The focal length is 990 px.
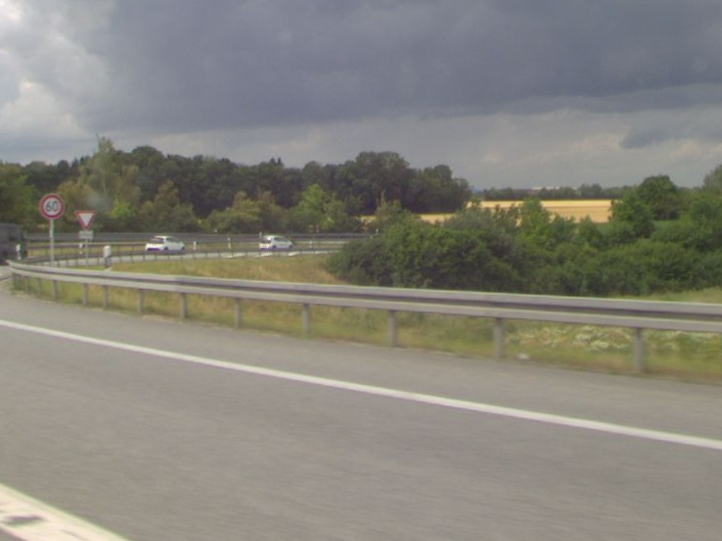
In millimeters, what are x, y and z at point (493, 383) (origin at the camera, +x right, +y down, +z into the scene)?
(1370, 1126, 10434)

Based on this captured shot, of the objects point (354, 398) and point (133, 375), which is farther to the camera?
point (133, 375)

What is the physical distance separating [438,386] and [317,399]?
1.52 meters

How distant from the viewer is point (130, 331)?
16016 mm

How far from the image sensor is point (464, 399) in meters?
9.28

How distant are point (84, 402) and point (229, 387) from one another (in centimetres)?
170

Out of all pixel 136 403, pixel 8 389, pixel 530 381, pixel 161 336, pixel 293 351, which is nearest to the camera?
pixel 136 403

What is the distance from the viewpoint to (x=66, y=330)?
628 inches

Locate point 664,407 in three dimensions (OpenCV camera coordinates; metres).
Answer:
(2.70, 1.17, 9.01)

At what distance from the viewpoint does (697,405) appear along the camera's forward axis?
9.01 m

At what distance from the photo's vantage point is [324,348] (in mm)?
13796

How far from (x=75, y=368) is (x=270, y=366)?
223 centimetres

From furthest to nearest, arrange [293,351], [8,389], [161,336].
[161,336] > [293,351] > [8,389]

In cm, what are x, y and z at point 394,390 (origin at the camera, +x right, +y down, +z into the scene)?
(33, 113, 986)

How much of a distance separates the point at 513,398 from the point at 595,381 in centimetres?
170

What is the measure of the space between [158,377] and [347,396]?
7.81 feet

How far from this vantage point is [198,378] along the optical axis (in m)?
10.5

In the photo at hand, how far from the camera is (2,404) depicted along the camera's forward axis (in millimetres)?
8639

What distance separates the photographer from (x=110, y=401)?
889cm

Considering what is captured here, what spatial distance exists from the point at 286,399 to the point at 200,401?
794mm

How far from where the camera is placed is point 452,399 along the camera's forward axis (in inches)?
366

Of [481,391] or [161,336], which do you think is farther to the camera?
[161,336]

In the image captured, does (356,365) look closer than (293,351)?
Yes
